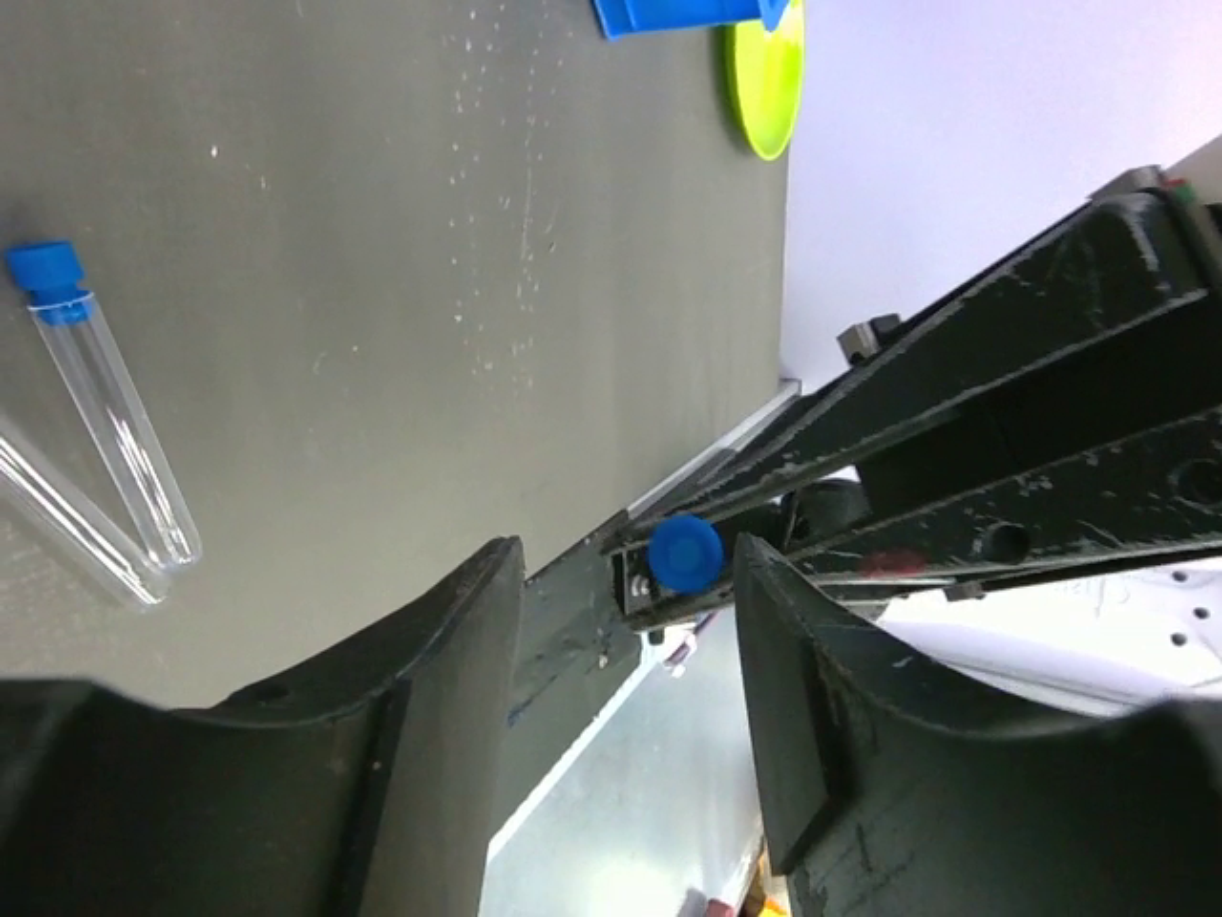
With 12 o'clock as straight ahead, which is closer to the direction of the small vial near column 35, row 488 for a viewer in front of the camera looking back at it: 9 o'clock or 3 o'clock?
[A] 3 o'clock
[B] 9 o'clock
Answer: A
Turning the camera which way, right or left, would fail to move the blue-capped test tube near column 69, row 319 toward the centre of the frame?
[A] left
[B] right
Answer: B
